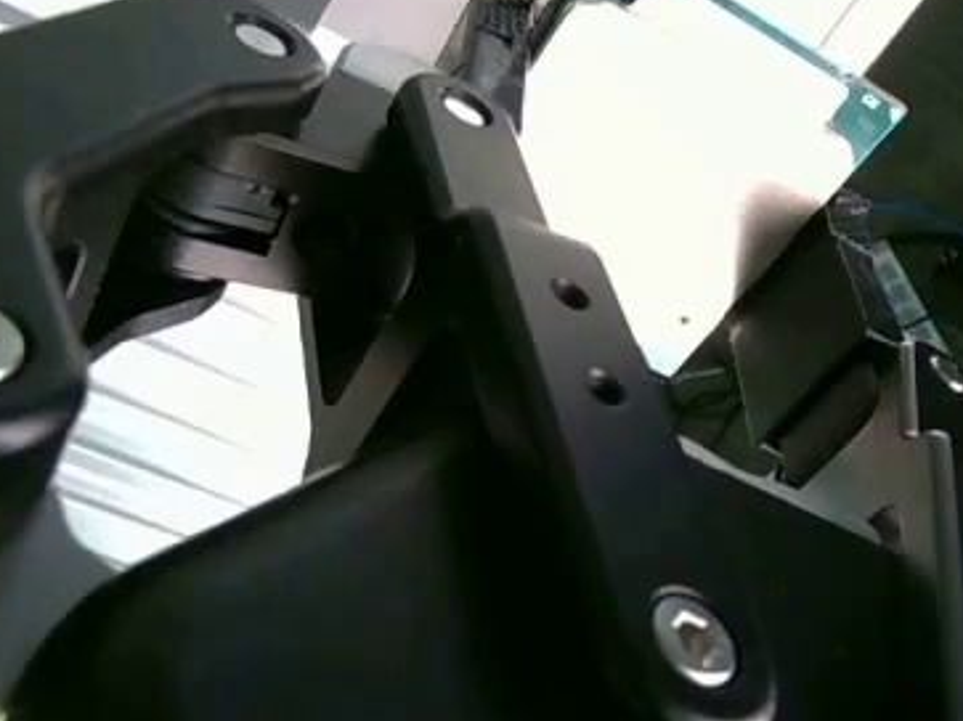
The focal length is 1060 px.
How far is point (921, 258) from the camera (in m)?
1.327
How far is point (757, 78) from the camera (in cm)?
14.3
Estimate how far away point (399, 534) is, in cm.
7.5
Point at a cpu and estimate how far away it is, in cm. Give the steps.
Position in the image: (712, 80)
Endpoints: (538, 22), (783, 242)
Apparent size = sqrt((783 - 538)**2 + (242 - 22)**2) = 329 px
True size ~ 4.7 cm
Depth = focal length * true size / apparent size = 1060 * 4.7 / 329 = 15.1 cm
